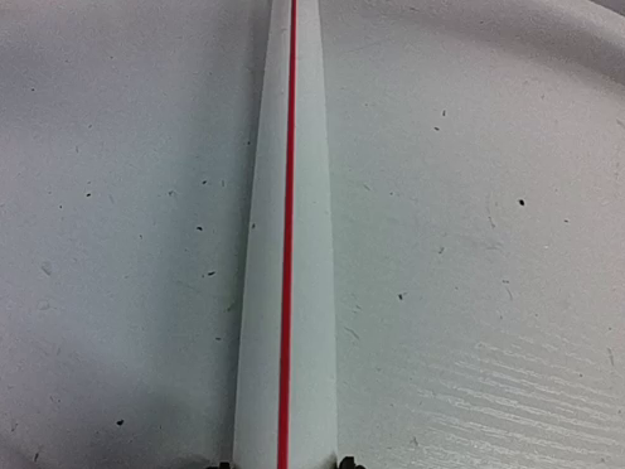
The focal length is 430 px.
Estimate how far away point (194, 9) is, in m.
0.228
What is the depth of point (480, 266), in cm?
13.1
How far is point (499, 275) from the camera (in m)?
0.129
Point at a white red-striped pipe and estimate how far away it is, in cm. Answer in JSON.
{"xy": [286, 426], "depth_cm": 9.8}
